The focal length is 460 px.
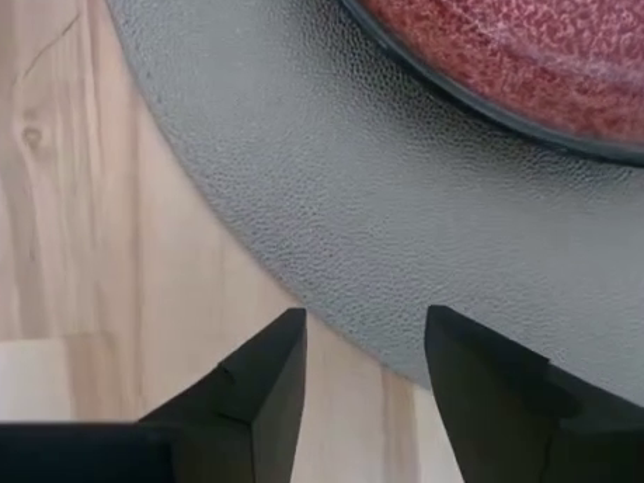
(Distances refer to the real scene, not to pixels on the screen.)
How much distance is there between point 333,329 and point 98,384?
0.07 metres

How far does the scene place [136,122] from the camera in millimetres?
135

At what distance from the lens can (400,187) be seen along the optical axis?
136 millimetres

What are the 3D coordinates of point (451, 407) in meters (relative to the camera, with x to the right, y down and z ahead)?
(0.026, 0.033, 0.090)

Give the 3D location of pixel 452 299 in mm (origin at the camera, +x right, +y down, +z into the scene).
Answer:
(39, 18, 137)

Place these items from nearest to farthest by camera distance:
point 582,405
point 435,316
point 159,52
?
1. point 582,405
2. point 435,316
3. point 159,52

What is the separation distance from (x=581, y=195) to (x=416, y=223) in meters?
0.05

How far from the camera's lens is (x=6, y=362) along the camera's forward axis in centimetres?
13.6

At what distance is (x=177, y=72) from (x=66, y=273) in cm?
6.9

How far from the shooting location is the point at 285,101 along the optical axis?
134 mm

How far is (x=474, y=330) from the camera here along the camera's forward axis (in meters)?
0.09

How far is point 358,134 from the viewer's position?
0.443ft

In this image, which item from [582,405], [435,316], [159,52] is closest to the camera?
[582,405]

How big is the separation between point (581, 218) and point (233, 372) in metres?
0.12

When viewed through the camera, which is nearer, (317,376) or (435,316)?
(435,316)

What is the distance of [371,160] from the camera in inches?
5.33

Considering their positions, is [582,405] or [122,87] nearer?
[582,405]

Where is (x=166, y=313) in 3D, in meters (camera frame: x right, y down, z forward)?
(-0.047, 0.022, 0.136)

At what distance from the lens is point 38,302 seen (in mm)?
136

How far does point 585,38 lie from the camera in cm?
12.4

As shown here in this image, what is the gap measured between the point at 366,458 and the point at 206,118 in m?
0.11

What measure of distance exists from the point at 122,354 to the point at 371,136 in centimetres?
9.9

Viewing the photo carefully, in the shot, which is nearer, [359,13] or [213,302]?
[359,13]
